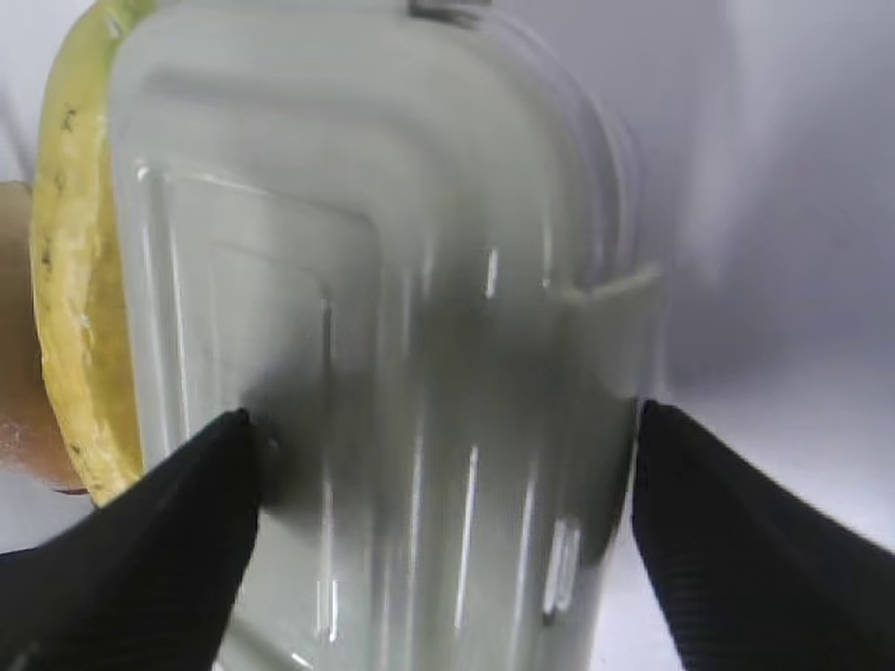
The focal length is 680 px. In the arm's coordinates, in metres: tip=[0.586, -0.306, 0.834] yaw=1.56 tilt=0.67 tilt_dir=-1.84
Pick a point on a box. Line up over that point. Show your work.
Box: at (420, 280)
Spot straight below the gripper: (444, 454)
Offset right in the picture: about 0.010 m (measured parallel to the ground, though from here the point appears left of the landing spot)
Offset up in the picture: about 0.036 m
Picture right, in the arm's axes = (cos(yaw), sin(yaw)) = (cos(1.56), sin(1.56)) = (0.011, 1.000)
Picture up, in the arm's axes = (-sin(yaw), cos(yaw)) = (-1.000, 0.011)
Move = offset right * picture right + offset up * picture up = 0.010 * (0.011, 1.000) + 0.036 * (-1.000, 0.011) = (-0.036, 0.010) m
New position = tip + move = (0.586, -0.306) + (-0.036, 0.010) = (0.550, -0.296) m
Length of the move = sqrt((-0.036)^2 + 0.010^2) = 0.037 m
Lined up before the move (within 0.02 m)? 0.037 >= 0.02, so no
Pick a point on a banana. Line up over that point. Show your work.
Banana: at (69, 306)
Spot straight below the gripper: (444, 454)
Offset right in the picture: about -0.151 m
Offset up in the picture: about 0.000 m
Picture right, in the arm's axes = (cos(yaw), sin(yaw)) = (cos(1.56), sin(1.56)) = (0.011, 1.000)
Picture up, in the arm's axes = (-sin(yaw), cos(yaw)) = (-1.000, 0.011)
Move = offset right * picture right + offset up * picture up = -0.151 * (0.011, 1.000) + 0.000 * (-1.000, 0.011) = (-0.002, -0.151) m
New position = tip + move = (0.586, -0.306) + (-0.002, -0.151) = (0.584, -0.457) m
Length of the move = sqrt((-0.002)^2 + (-0.151)^2) = 0.151 m
Lined up before the move (within 0.02 m)? 0.151 >= 0.02, so no
